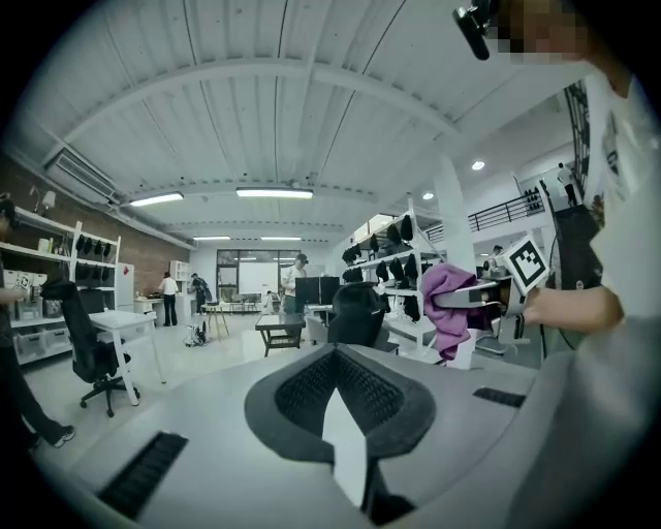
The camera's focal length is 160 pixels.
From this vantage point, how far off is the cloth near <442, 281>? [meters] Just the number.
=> 0.22
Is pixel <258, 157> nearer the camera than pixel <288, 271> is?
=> yes
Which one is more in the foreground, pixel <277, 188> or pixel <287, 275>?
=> pixel <277, 188>
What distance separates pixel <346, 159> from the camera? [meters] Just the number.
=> 2.04
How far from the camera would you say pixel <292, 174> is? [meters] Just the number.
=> 2.30
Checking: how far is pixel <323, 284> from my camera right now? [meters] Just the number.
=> 2.58
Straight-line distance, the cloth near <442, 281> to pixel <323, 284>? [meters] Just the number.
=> 2.41
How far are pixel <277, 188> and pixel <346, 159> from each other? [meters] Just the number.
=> 1.12
